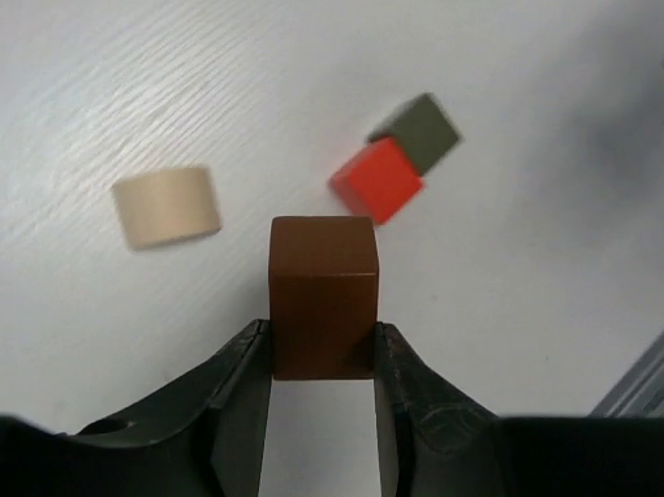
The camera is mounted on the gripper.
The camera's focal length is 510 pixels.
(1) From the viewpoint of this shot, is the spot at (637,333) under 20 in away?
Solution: Yes
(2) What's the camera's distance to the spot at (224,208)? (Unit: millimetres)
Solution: 246
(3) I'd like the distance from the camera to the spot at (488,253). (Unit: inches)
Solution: 11.3
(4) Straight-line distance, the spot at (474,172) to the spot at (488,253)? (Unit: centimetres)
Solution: 4.6
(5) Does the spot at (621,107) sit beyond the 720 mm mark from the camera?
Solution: No
